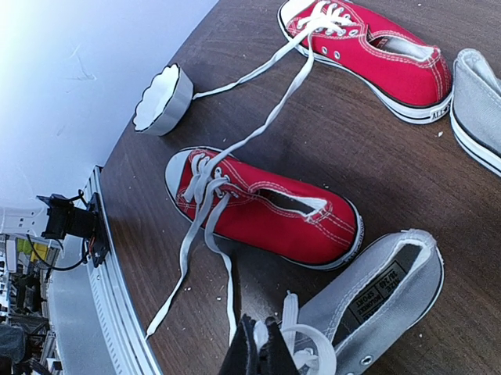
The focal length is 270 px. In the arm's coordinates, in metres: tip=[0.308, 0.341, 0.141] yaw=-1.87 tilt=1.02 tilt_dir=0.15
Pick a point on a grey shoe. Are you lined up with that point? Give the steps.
Grey shoe: pixel (475, 112)
Spot straight below the gripper: (324, 317)
Gap right in the picture ≈ 0.124 m
Gap up in the picture ≈ 0.106 m
Picture right, in the arm's axes = (cos(yaw), sin(yaw)) = (cos(-1.87), sin(-1.87)) = (-0.295, -0.956)
Picture up, in the arm's axes = (-sin(yaw), cos(yaw)) = (0.956, -0.295)
Move = gap right × picture right + gap up × picture up = 0.124 × (-0.295, -0.956) + 0.106 × (0.956, -0.295) = (0.065, -0.150) m
Target = tip + move = (0.308, 0.341) + (0.065, -0.150) = (0.373, 0.191) m
Distance to move = √(0.065² + (-0.150)²) = 0.163 m
Lined up (within 0.02 m)? 0.163 ≥ 0.02, so no
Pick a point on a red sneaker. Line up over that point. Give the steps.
Red sneaker: pixel (405, 72)
Spot straight below the gripper: (324, 317)
Gap right in the picture ≈ 0.089 m
Gap up in the picture ≈ 0.150 m
Picture right, in the arm's axes = (cos(yaw), sin(yaw)) = (cos(-1.87), sin(-1.87)) = (-0.295, -0.956)
Picture up, in the arm's axes = (-sin(yaw), cos(yaw)) = (0.956, -0.295)
Move = gap right × picture right + gap up × picture up = 0.089 × (-0.295, -0.956) + 0.150 × (0.956, -0.295) = (0.117, -0.129) m
Target = tip + move = (0.308, 0.341) + (0.117, -0.129) = (0.425, 0.212) m
Distance to move = √(0.117² + (-0.129)²) = 0.174 m
Lined up before the move (within 0.02 m)? 0.174 ≥ 0.02, so no
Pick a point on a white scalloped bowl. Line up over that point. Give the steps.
White scalloped bowl: pixel (166, 101)
Spot straight below the gripper: (324, 317)
Gap right in the picture ≈ -0.220 m
Gap up in the picture ≈ 0.304 m
Picture right, in the arm's axes = (cos(yaw), sin(yaw)) = (cos(-1.87), sin(-1.87)) = (-0.295, -0.956)
Picture up, in the arm's axes = (-sin(yaw), cos(yaw)) = (0.956, -0.295)
Move = gap right × picture right + gap up × picture up = -0.220 × (-0.295, -0.956) + 0.304 × (0.956, -0.295) = (0.356, 0.121) m
Target = tip + move = (0.308, 0.341) + (0.356, 0.121) = (0.664, 0.462) m
Distance to move = √(0.356² + 0.121²) = 0.376 m
Lined up before the move (within 0.02 m)? 0.376 ≥ 0.02, so no
